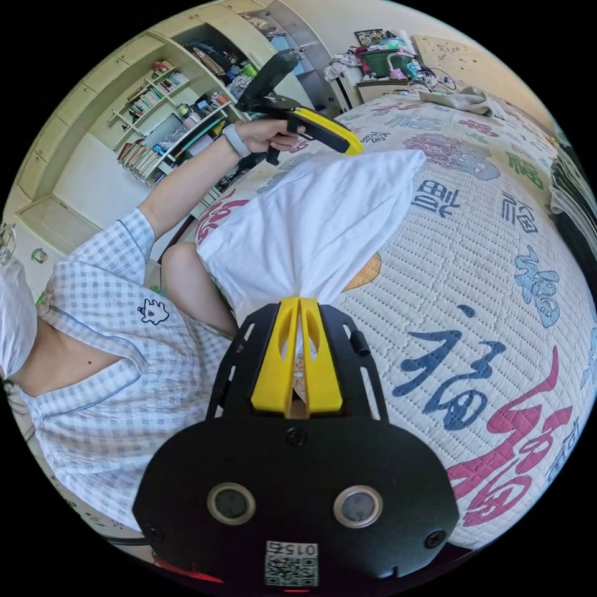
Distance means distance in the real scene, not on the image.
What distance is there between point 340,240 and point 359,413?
157 millimetres

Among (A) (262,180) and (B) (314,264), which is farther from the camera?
(A) (262,180)

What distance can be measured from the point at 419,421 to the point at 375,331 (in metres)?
0.079

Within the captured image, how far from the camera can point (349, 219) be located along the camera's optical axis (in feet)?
0.578

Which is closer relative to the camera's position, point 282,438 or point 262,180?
point 282,438

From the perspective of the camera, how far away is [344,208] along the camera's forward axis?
0.182m

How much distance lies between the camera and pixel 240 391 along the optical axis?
62 mm

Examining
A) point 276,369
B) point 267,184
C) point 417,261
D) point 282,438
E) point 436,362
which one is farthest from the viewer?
point 267,184

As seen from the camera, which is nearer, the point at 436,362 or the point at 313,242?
the point at 436,362

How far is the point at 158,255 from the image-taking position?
173.0cm

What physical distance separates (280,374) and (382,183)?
23.5cm

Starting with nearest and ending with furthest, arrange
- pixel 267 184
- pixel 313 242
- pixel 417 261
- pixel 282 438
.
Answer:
pixel 282 438, pixel 417 261, pixel 313 242, pixel 267 184

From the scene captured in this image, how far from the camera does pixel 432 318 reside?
114mm

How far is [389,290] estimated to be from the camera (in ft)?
0.460

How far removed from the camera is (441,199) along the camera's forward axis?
0.450ft

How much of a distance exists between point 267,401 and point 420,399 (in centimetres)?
11.1

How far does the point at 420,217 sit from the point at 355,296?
4.49 inches

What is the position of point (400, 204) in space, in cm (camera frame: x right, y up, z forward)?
(11.4, 11.2, 16.0)

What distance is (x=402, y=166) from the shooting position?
0.166m

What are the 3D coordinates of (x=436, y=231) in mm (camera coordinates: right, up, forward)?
(137, 72, 133)

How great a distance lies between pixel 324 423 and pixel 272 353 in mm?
39

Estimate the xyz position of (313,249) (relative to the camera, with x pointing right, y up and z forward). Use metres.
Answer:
(0.014, 0.055, 0.174)

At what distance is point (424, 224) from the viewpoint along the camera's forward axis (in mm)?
141
